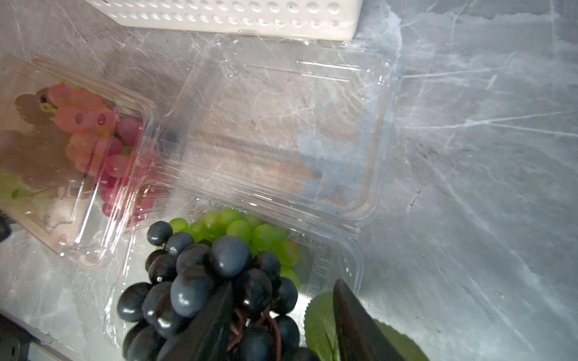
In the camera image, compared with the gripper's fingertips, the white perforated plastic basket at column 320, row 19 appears higher.
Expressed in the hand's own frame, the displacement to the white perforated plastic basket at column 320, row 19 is 27mm to the right, 119mm up and 127mm forward.
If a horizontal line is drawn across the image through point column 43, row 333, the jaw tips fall above it.
